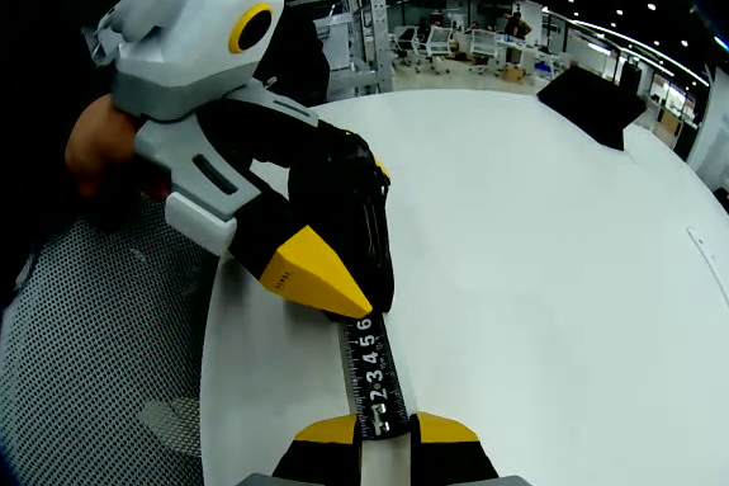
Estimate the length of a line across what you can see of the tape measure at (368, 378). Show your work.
Physical size ≈ 2.4 cm
Edge pixels: (348, 384), (396, 371)
Apparent size = √((396 − 348)² + (384 − 371)²) = 50 px
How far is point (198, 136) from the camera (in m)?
0.085
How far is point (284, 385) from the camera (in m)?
0.136
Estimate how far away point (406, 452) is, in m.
0.115
